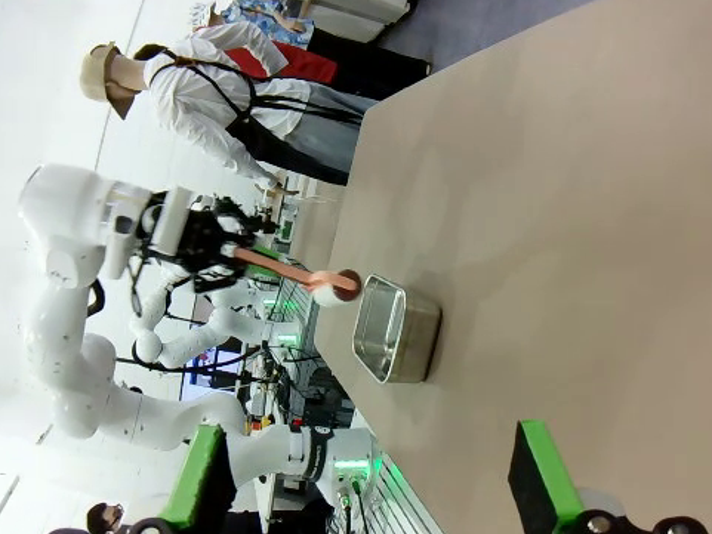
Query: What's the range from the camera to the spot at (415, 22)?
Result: 409.0 cm.
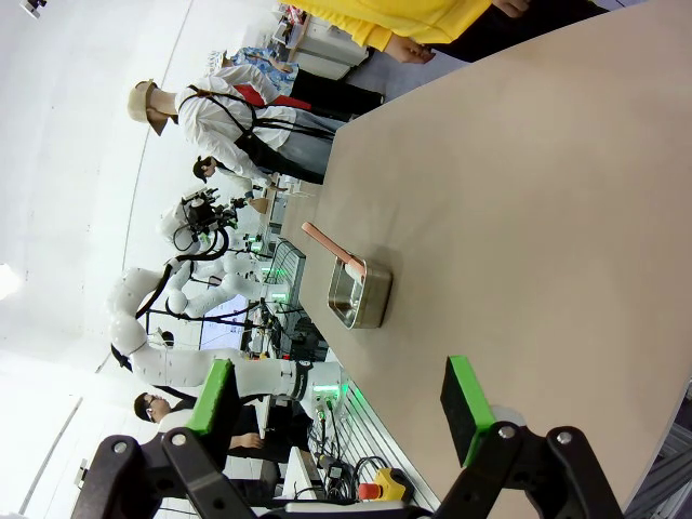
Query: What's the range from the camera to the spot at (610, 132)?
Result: 29.9 cm.
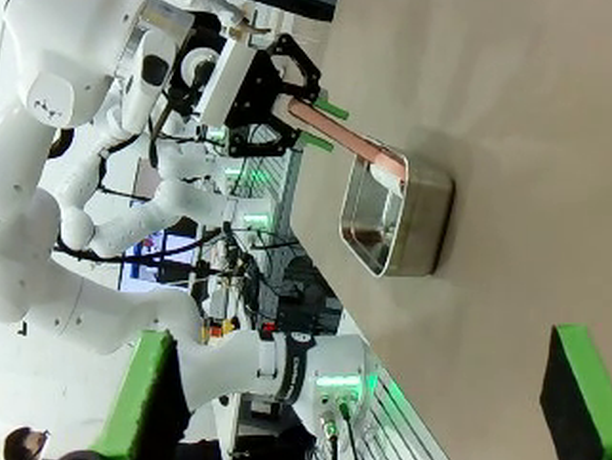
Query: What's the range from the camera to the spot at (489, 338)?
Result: 56.7 cm.
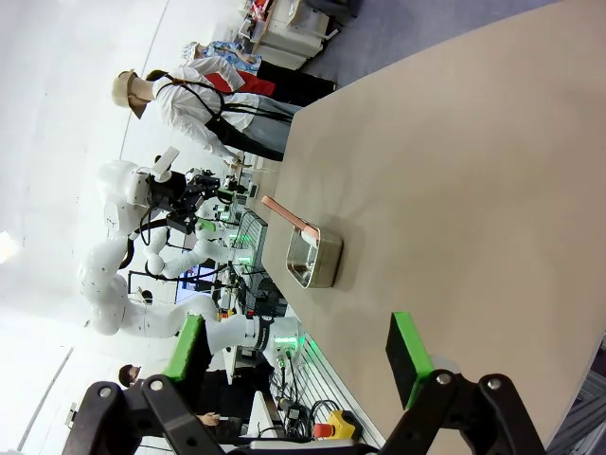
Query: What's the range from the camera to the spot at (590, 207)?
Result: 22.9 cm.
